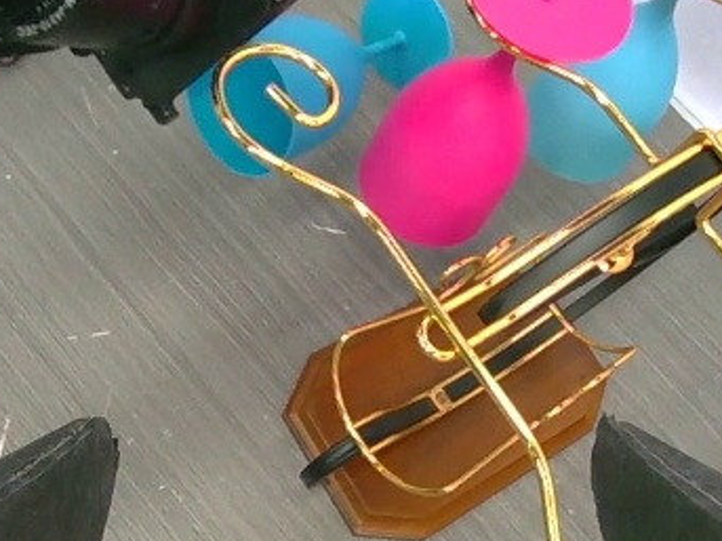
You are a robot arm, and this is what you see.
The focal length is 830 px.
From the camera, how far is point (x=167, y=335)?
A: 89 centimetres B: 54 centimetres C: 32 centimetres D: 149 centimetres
B: 54 centimetres
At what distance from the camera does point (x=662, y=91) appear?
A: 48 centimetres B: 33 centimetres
A: 48 centimetres
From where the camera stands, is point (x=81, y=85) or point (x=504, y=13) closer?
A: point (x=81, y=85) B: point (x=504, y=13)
B: point (x=504, y=13)
